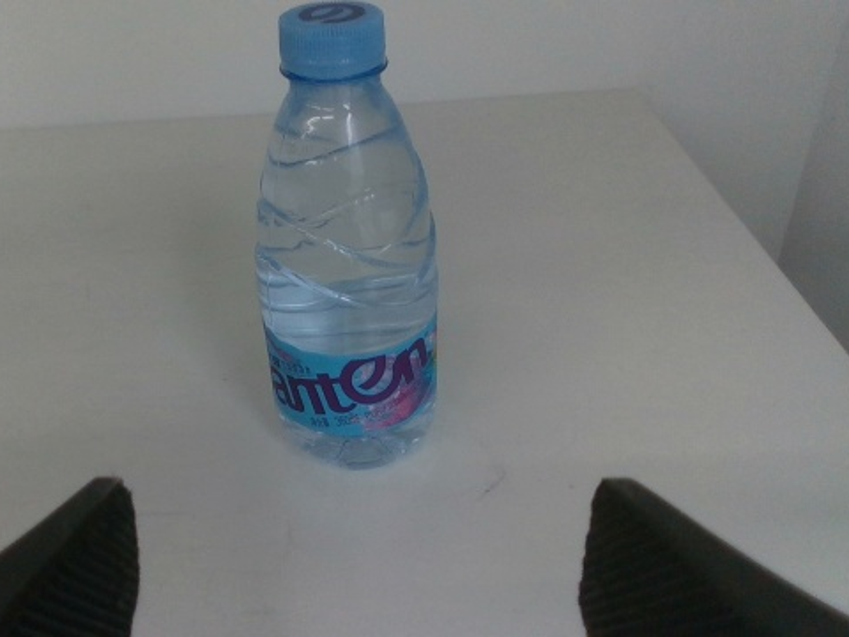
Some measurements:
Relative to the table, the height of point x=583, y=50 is 3 centimeters.
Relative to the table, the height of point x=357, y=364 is 6 centimeters.
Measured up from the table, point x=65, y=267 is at 0 centimeters.
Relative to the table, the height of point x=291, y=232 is 11 centimeters.
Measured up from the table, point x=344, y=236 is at 11 centimeters.
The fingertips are 14 centimeters off the table.
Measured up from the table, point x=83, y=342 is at 0 centimeters.
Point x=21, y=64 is 5 centimeters above the table.
